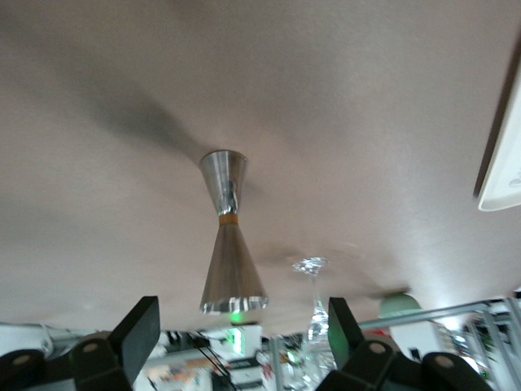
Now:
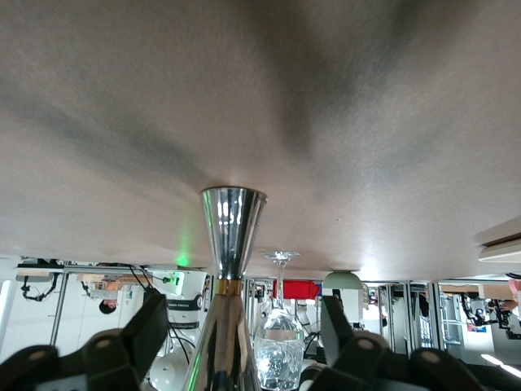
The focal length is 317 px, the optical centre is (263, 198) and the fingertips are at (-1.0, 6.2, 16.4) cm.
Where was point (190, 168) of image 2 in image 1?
[181, 134]
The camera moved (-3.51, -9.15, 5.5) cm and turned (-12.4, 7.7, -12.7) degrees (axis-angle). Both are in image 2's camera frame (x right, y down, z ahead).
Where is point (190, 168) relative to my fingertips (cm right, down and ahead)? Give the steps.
In image 1: (181, 134)
Lens distortion: small
With the camera's turn undone = (181, 134) rotated by (12.4, -7.7, 12.7) degrees = (152, 29)
Shift in y = 29 - 168 = -139 px
Pixels from centre = 29 - 198 = -169 px
Depth = (focal length * move down - pixels from centre * move ahead) / shift = (317 * (-9.15) - (-169) * 5.5) / (-139) = (-2900.55 - (-929.5)) / (-139) = -1971.05 / (-139) = 14.2 cm
Right of the camera = (x - centre x) * depth / focal length = (190 - 263) * 14.2 / 317 = -3.3 cm
Down from the camera = (y - centre y) * depth / focal length = (168 - 198) * 14.2 / 317 = -1.3 cm
Offset = (right, down, depth) - fingertips = (-3.3, -1.3, 14.2) - (-1.0, 6.2, 16.4) = (-2.3, -7.5, -2.2) cm
Between the fingers? no
